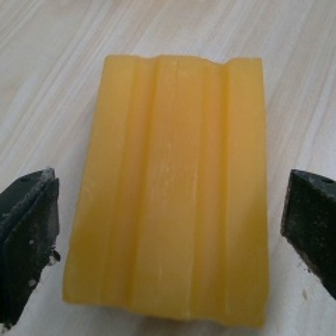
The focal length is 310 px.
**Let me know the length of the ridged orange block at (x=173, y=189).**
around 10.4 cm

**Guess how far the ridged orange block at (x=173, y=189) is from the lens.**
It's 11.3 cm away.

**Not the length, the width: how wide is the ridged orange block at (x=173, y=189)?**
I'd say 6.9 cm.

